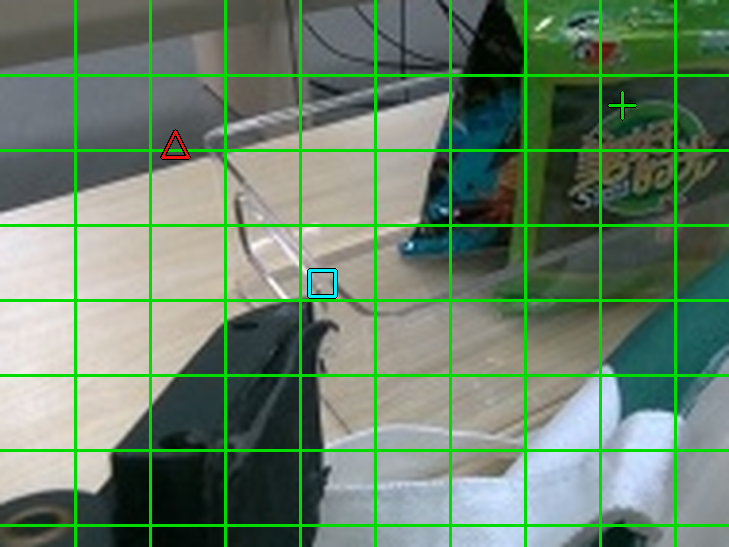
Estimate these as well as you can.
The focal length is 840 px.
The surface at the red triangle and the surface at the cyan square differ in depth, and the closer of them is the surface at the cyan square.
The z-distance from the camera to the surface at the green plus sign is 30.0 centimetres.
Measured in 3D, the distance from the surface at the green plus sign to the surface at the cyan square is 12.8 centimetres.
